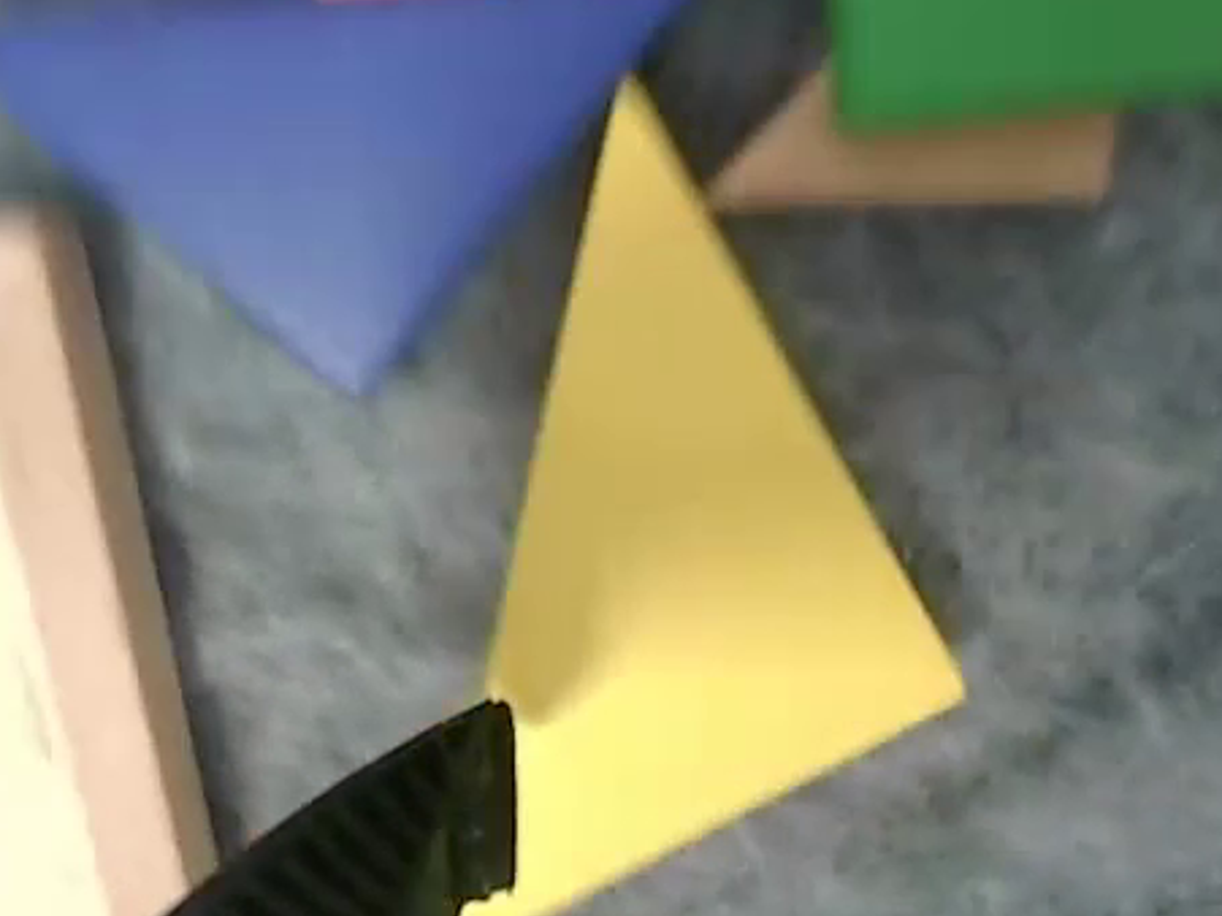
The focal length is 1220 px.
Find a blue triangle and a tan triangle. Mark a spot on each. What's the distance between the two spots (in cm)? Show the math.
Blue triangle: pixel (329, 153), depth ≈ 10.8 cm
Tan triangle: pixel (797, 161), depth ≈ 10.6 cm
Difference across the image ≈ 4.1 cm
Depth difference = 10.8 − 10.6 = 0.2 cm
Distance = √(difference across the image² + depth difference²) = √(4.1² + 0.2²) = 4.1 cm
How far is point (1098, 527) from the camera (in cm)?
12.8
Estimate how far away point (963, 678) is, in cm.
13.5
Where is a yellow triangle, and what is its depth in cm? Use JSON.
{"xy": [719, 630], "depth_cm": 12.9}
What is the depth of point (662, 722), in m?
0.134
